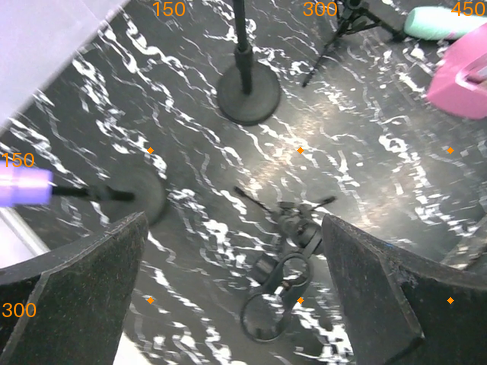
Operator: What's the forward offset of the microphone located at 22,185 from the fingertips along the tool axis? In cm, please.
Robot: 4.6
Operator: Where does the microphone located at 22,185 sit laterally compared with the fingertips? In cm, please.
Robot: left by 14.4
